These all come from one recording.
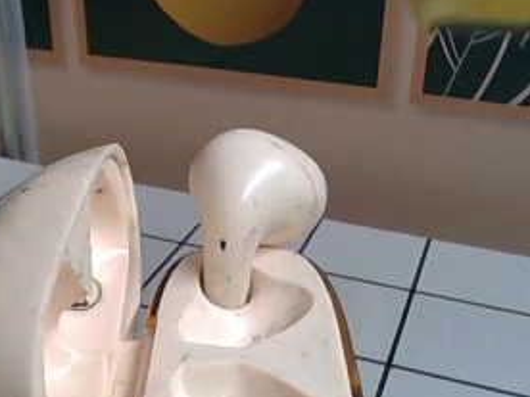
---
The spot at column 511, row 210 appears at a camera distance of 71.7cm.
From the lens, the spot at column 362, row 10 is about 69.5cm away.
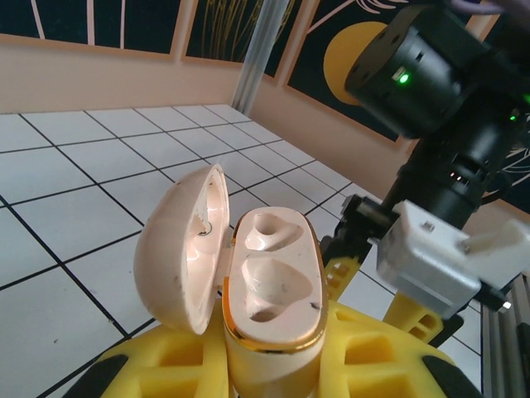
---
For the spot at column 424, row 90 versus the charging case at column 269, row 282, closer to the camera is the charging case at column 269, row 282.
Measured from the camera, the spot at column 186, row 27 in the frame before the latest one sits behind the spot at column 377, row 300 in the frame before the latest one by 16.2cm.
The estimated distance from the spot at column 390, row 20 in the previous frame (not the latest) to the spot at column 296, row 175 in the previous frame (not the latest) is 62.4cm.
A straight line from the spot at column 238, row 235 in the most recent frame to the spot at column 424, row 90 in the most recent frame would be 17.5cm long.
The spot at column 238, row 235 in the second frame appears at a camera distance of 8.9cm.
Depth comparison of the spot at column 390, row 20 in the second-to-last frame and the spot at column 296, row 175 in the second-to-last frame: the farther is the spot at column 390, row 20 in the second-to-last frame.
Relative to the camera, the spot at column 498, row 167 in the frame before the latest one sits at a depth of 70.8cm.
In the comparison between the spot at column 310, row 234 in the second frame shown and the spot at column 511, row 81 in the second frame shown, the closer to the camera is the spot at column 310, row 234 in the second frame shown.
